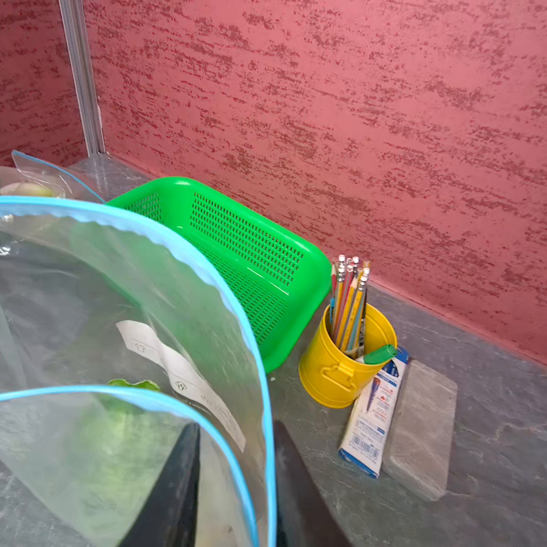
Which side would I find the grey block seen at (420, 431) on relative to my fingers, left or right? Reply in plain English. In the photo, the grey block seen at (420, 431) is found to the right of the gripper.
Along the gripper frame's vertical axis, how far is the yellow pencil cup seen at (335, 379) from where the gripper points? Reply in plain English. The up/down move of the end effector in its own frame that lines it up with the yellow pencil cup seen at (335, 379) is 0.201 m down.
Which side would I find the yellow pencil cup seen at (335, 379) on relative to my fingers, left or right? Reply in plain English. In the photo, the yellow pencil cup seen at (335, 379) is found to the right of the gripper.
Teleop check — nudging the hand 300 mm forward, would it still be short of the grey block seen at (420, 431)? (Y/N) N.
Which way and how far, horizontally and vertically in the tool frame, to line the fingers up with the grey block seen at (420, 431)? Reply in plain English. To center the grey block seen at (420, 431) on the tool axis, the gripper moves 0.243 m right and 0.260 m down.
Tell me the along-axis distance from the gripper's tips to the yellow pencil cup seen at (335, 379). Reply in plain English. Along the gripper's pointing direction, the yellow pencil cup seen at (335, 379) lies ahead of the fingertips by 0.226 m.
